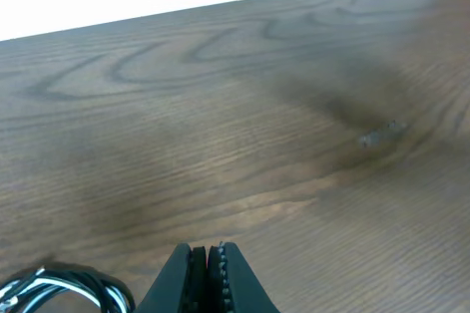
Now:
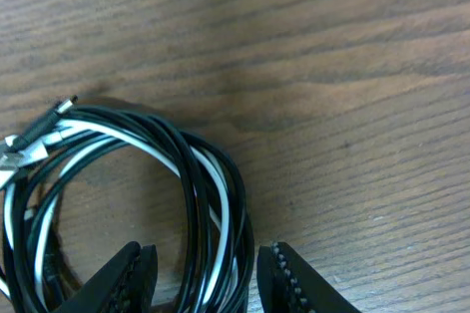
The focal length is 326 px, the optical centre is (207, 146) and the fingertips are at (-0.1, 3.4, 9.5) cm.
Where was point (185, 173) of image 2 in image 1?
[102, 304]
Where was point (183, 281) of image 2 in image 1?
out of view
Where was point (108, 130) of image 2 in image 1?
[57, 282]
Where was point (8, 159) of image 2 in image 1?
[2, 306]
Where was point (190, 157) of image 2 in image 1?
[105, 294]
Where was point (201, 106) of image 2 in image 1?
[110, 262]
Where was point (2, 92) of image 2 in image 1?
out of view
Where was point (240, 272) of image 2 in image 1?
out of view
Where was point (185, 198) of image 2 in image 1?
out of view
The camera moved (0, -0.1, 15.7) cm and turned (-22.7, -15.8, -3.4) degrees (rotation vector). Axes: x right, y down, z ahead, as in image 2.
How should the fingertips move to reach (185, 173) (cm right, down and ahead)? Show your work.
In image 1: (102, 304)
Lens distortion: small, but there's too little parallax to triangulate reliably
Depth by eye ≈ 14.5 cm
Right of the camera = (x − centre x) × depth ÷ focal length = (185 − 207) × 14.5 ÷ 326 = -1.0 cm
Down from the camera = (y − centre y) × depth ÷ focal length = (173 − 146) × 14.5 ÷ 326 = 1.2 cm
Offset = (right, down, depth) − fingertips = (-1.0, 1.2, 14.5) − (-0.1, 3.4, 9.5) = (-0.9, -2.2, 5.0) cm
Between the fingers? no
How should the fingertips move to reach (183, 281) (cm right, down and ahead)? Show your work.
In image 1: out of view, so can't triangulate
Depth by eye ≈ 14.0 cm
Right of the camera = (x − centre x) × depth ÷ focal length = (183 − 207) × 14.0 ÷ 326 = -1.0 cm
Down from the camera = (y − centre y) × depth ÷ focal length = (281 − 146) × 14.0 ÷ 326 = 5.8 cm
Offset = (right, down, depth) − fingertips = (-1.0, 5.8, 14.0) − (-0.1, 3.4, 9.5) = (-0.9, 2.4, 4.5) cm
Between the fingers? no
